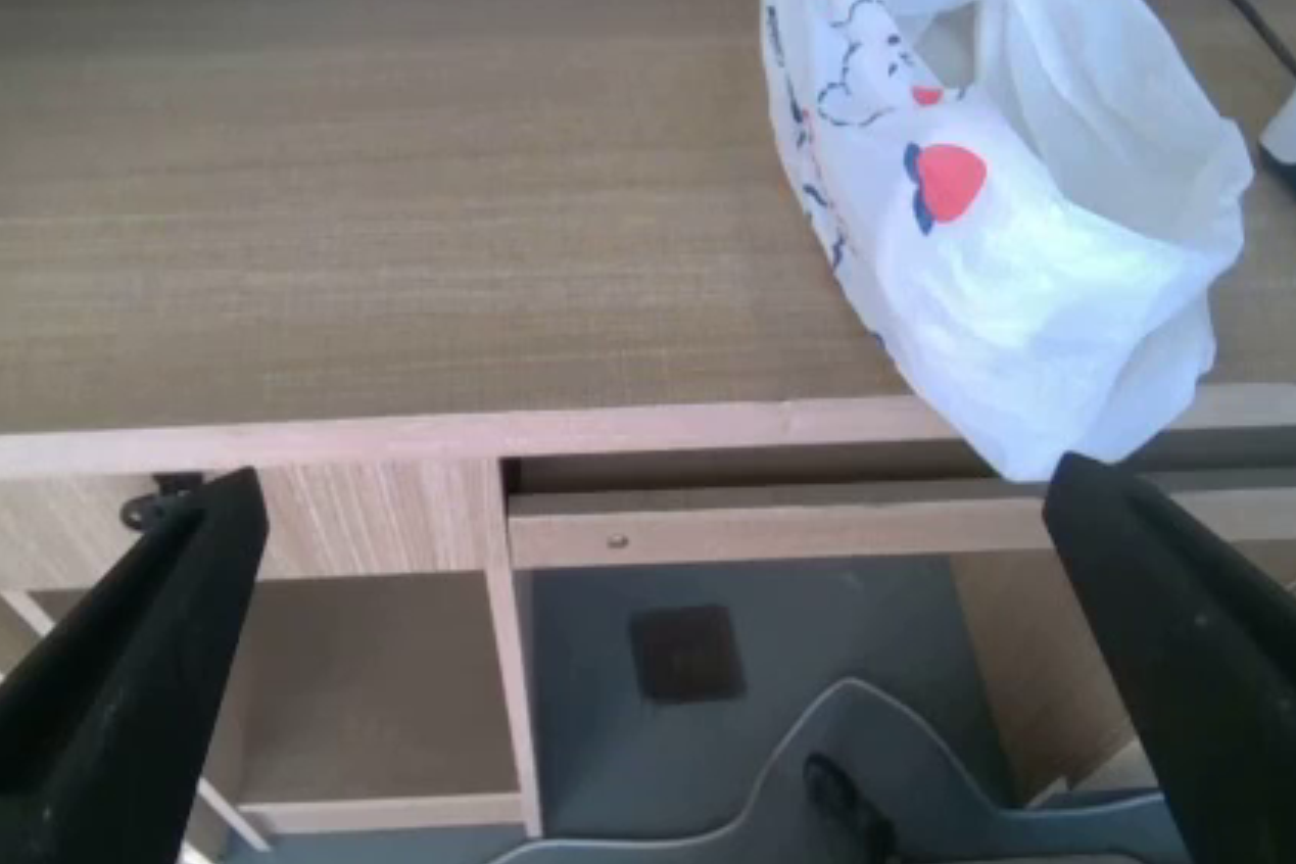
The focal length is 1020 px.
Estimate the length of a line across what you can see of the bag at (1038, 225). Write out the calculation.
Physical size ≈ 15.9 cm
Endpoints: (813, 225), (1239, 225)
Size in the image = 1239 − 813 = 426 px
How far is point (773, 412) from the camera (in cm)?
41.5
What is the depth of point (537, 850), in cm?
101.4
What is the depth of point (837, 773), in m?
1.041
